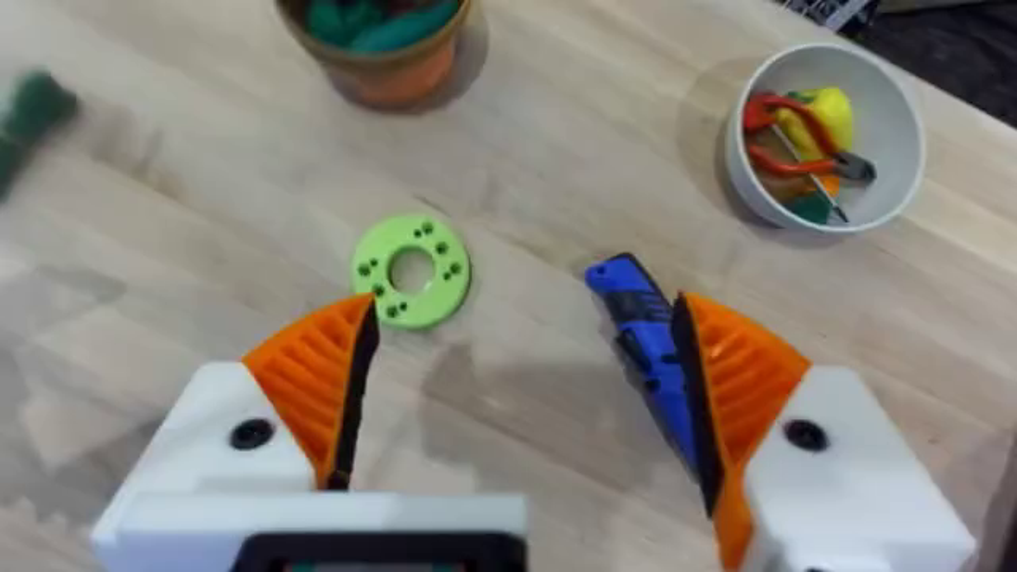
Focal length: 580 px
| the lime green holder depth estimate | 449 mm |
| the white bowl depth estimate | 460 mm |
| the blue electric screwdriver depth estimate | 445 mm |
| estimated width of the lime green holder | 89 mm |
| the white bowl at (x=811, y=65) ↔ the blue electric screwdriver at (x=620, y=280) distance | 230 mm |
